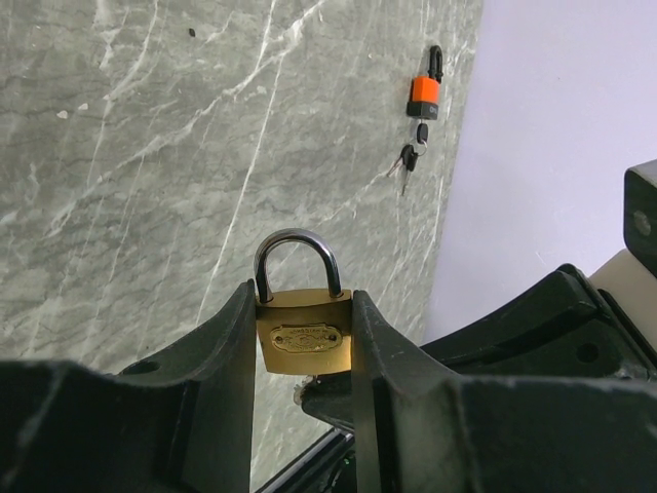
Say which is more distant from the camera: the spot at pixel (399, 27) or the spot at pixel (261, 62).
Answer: the spot at pixel (399, 27)
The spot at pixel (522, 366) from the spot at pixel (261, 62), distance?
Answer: around 24.9 centimetres
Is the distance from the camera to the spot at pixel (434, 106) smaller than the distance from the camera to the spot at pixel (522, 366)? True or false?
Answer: false
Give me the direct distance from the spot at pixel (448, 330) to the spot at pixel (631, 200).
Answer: around 58.7 centimetres
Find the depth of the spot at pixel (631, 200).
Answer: around 15.1 centimetres
